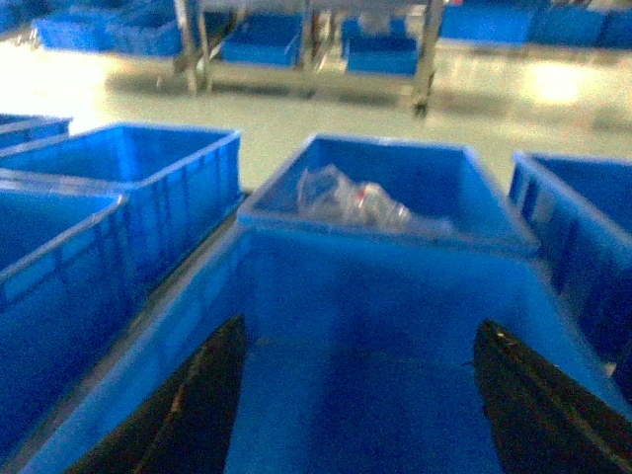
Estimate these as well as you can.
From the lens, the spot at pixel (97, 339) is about 18.8 inches away.
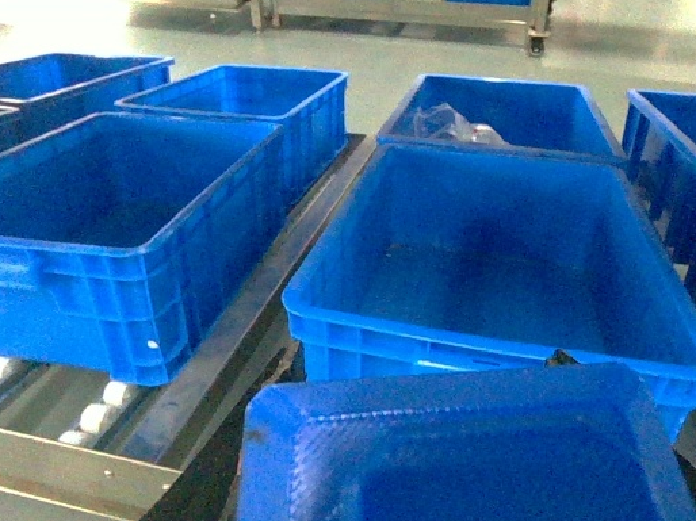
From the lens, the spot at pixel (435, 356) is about 15.8 inches away.
